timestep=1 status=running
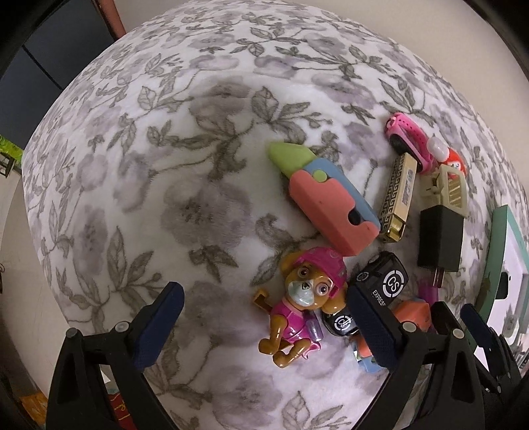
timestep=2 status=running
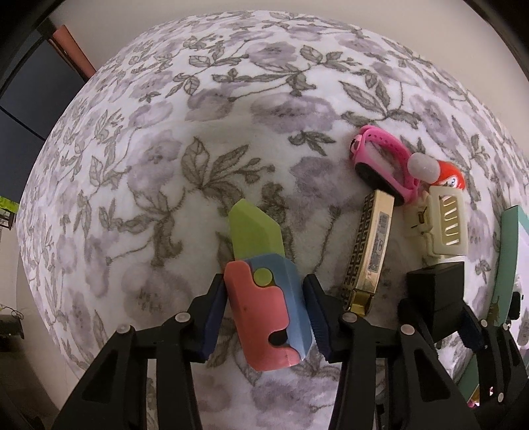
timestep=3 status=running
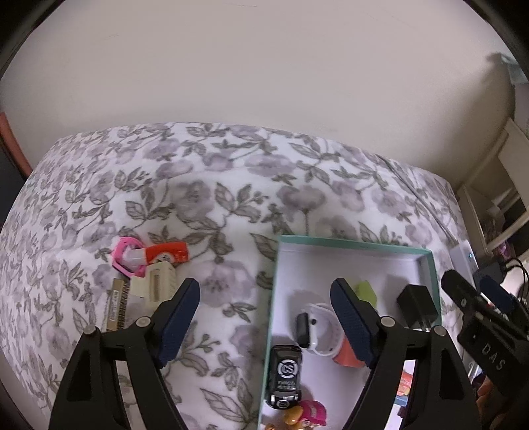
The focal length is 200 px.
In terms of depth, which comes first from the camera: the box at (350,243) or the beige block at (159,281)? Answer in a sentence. Comparing the box at (350,243) with the beige block at (159,281), the nearer to the camera is the beige block.
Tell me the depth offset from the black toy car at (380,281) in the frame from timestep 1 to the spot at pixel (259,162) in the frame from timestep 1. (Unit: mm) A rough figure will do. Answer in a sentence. How much farther the spot at pixel (259,162) in the frame from timestep 1 is than the black toy car at (380,281) in the frame from timestep 1 from the camera: 43 mm.
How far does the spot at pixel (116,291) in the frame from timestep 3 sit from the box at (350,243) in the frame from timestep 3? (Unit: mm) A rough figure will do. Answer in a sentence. The box at (350,243) in the frame from timestep 3 and the spot at pixel (116,291) in the frame from timestep 3 are 288 mm apart.
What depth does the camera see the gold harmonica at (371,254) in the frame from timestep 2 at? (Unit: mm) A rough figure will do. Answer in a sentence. The image puts the gold harmonica at (371,254) in the frame from timestep 2 at a depth of 107 mm.
